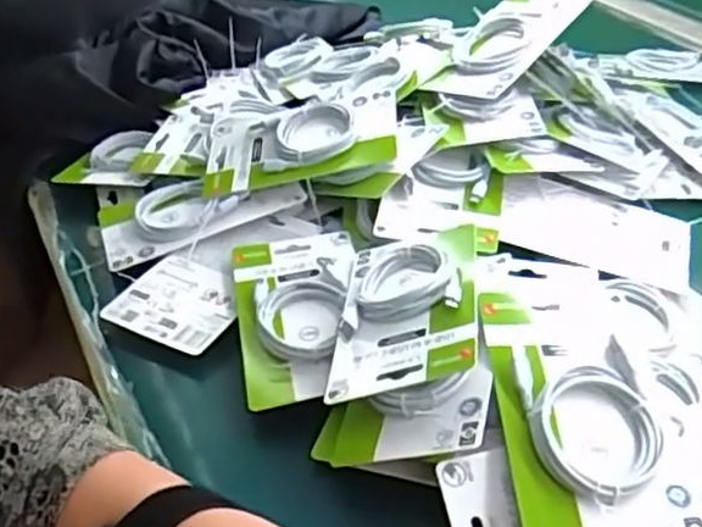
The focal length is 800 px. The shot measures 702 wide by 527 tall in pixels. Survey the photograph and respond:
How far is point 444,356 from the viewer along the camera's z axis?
0.494m

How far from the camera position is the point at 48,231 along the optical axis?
0.753m

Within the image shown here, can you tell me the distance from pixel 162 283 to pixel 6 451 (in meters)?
0.345

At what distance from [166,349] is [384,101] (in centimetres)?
30.6

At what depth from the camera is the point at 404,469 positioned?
0.494 metres

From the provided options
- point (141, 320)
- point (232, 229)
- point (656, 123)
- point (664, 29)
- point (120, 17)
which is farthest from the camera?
point (664, 29)

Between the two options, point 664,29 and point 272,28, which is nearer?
point 272,28

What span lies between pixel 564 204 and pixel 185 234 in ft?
1.088

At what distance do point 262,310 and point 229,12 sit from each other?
0.517 m

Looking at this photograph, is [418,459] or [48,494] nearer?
[48,494]

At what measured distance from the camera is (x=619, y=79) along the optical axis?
0.885 m

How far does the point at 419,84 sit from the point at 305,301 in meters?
0.268

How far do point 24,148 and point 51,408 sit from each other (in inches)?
23.12

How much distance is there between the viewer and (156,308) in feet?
2.095

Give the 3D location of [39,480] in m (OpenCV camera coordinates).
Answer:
(-0.122, 0.085, 0.317)

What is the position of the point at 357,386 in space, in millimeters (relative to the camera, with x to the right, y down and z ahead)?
(4, 77, 507)

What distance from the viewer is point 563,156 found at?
0.711 meters

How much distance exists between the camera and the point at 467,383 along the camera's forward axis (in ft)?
1.585

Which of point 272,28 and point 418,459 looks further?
point 272,28

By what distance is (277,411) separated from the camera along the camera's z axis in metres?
0.543

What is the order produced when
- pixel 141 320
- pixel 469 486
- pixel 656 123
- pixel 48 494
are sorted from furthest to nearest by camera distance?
1. pixel 656 123
2. pixel 141 320
3. pixel 469 486
4. pixel 48 494

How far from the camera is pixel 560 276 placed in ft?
1.929

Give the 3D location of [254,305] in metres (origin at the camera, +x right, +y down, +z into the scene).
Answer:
(-0.074, 0.032, 0.615)
